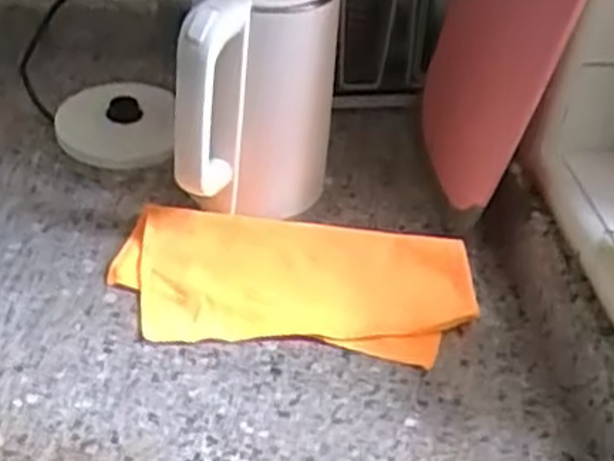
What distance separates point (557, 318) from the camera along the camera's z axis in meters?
0.684

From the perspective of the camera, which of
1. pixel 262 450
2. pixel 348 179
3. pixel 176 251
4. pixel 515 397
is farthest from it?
pixel 348 179

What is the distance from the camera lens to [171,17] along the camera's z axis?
90.7cm

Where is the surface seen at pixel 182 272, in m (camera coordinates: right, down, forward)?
(-0.103, 0.035, 0.714)

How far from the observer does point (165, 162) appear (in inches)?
31.57

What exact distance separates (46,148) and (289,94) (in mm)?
253

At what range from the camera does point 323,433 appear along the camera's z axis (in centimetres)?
61.7

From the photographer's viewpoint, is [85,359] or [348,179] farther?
[348,179]

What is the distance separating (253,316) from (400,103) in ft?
1.162

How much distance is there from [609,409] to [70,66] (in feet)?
2.099

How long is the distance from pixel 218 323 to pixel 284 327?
0.174 ft

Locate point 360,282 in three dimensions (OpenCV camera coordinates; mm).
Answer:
(44, 43, 733)

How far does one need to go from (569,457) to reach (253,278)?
27.1 cm

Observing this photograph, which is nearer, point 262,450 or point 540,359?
point 262,450

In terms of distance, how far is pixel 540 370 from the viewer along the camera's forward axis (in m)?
0.679

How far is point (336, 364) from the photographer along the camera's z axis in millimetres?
667

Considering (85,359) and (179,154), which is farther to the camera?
(179,154)

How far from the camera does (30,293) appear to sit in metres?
0.686

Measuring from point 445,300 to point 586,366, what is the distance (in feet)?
0.394

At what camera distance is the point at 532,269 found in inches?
28.67

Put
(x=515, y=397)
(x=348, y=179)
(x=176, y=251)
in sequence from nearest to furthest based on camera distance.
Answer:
(x=515, y=397)
(x=176, y=251)
(x=348, y=179)

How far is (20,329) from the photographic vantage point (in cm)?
65.7

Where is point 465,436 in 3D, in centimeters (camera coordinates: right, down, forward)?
(11.3, 14.7, 63.1)
